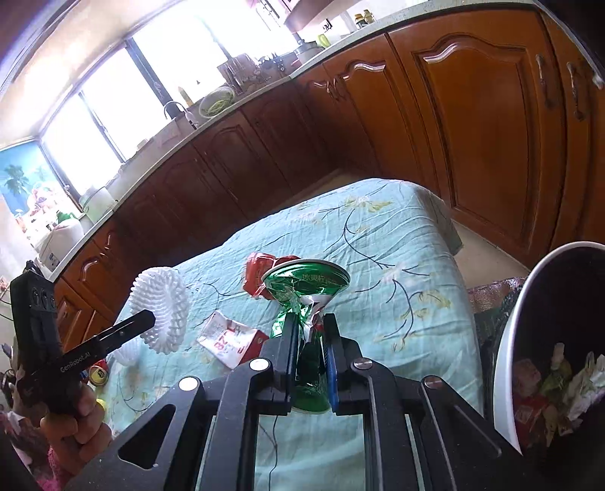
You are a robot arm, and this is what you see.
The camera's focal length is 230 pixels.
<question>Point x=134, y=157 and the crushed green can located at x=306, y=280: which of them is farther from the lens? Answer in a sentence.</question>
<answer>Looking at point x=134, y=157 and the crushed green can located at x=306, y=280, the one further back is point x=134, y=157.</answer>
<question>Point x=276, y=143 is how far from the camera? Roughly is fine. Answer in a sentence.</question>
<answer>From the lens, point x=276, y=143 is about 126 cm away.</answer>
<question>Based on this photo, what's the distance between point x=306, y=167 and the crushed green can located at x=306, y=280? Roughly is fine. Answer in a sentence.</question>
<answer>In the real scene, point x=306, y=167 and the crushed green can located at x=306, y=280 are separated by 140 cm, point to point.</answer>
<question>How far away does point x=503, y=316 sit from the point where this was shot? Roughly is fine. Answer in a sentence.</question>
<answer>The estimated depth of point x=503, y=316 from the camera is 12 cm.</answer>
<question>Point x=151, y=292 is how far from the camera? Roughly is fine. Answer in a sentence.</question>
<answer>The distance between the lens and point x=151, y=292 is 20 cm.</answer>
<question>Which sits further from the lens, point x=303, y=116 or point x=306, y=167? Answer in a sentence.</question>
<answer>Seen from the camera, of point x=306, y=167 and point x=303, y=116 the further one is point x=306, y=167.</answer>
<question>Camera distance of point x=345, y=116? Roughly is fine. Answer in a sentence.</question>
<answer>The z-distance from the camera to point x=345, y=116 is 91 cm.</answer>
